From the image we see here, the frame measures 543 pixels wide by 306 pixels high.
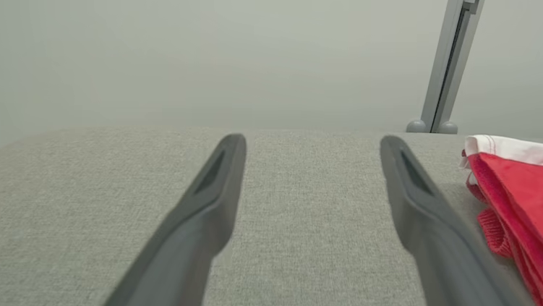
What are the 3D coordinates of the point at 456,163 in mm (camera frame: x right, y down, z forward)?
(202, 13, 364)

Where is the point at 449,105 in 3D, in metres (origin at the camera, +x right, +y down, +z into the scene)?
(0.378, -0.100, 0.701)

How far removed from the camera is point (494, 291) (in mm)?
58

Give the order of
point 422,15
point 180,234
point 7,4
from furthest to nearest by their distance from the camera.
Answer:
point 7,4 → point 422,15 → point 180,234

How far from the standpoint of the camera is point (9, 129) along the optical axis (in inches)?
33.36

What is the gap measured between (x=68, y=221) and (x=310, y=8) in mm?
509

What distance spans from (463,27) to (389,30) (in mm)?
147

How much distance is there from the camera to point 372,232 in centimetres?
27.7

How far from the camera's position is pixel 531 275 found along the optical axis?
0.22 meters

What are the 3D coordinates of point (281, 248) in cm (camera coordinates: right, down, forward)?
(0.9, 7.0, 26.9)

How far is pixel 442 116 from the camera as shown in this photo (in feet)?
2.36

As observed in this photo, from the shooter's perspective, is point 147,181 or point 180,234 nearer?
point 180,234

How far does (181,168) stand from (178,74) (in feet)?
1.35

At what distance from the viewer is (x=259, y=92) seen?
729 mm

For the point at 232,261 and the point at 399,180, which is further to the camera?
the point at 232,261

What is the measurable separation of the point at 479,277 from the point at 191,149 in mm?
366

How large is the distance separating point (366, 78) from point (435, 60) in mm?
141

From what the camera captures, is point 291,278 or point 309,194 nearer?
point 291,278

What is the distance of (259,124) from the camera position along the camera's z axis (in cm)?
76.1

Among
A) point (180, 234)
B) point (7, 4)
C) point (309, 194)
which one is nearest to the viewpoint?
point (180, 234)

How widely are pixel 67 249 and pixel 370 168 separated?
0.27m

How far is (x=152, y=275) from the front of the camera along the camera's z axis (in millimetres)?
68

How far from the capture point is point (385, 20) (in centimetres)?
62.4
